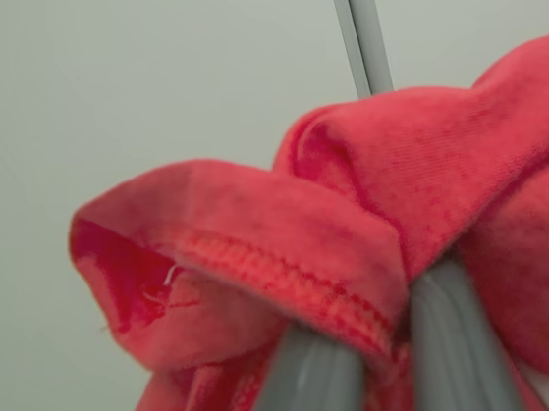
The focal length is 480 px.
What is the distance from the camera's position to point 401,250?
74 mm

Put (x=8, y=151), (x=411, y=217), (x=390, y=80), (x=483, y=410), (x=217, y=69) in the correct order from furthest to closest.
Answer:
(x=390, y=80), (x=217, y=69), (x=8, y=151), (x=411, y=217), (x=483, y=410)

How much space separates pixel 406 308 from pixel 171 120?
527mm

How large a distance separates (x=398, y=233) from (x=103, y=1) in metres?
0.524

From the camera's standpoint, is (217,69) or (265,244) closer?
(265,244)

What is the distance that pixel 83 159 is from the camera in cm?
53.8

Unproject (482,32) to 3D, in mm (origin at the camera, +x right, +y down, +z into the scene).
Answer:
(373, -316, 798)

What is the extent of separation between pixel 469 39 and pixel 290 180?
32.92 inches

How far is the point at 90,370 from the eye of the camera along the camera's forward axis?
0.586 m

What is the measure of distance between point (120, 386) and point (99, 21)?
0.395 metres

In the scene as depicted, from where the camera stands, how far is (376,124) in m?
0.081

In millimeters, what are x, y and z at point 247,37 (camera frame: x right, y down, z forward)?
(-35, -205, 592)

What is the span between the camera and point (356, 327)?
0.068m

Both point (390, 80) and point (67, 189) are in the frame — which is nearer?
point (67, 189)

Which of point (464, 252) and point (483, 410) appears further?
point (464, 252)

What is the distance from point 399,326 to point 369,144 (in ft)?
0.096

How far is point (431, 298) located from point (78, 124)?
51.6 centimetres

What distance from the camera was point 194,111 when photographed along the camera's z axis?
582 mm

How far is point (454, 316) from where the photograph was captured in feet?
0.214

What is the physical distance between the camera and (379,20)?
68.1cm

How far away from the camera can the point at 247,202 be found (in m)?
0.080

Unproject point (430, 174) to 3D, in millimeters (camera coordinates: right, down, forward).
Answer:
(25, -5, 76)

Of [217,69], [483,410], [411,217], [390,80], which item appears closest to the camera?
[483,410]
